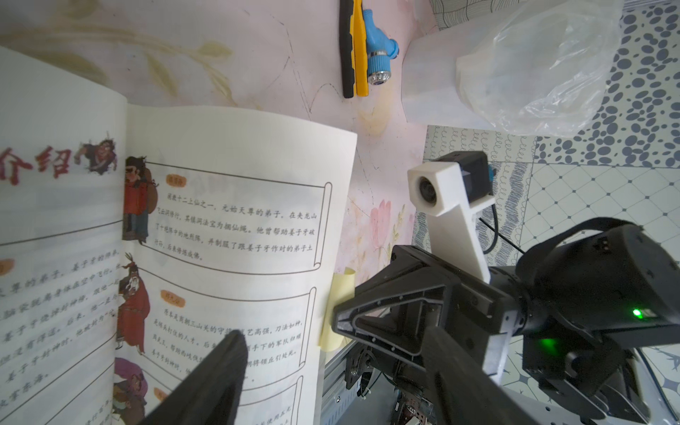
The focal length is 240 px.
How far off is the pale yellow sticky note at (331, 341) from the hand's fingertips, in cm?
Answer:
About 8.1 cm
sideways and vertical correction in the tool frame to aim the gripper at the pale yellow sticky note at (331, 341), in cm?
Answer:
Left 0.4 cm, then down 6.5 cm
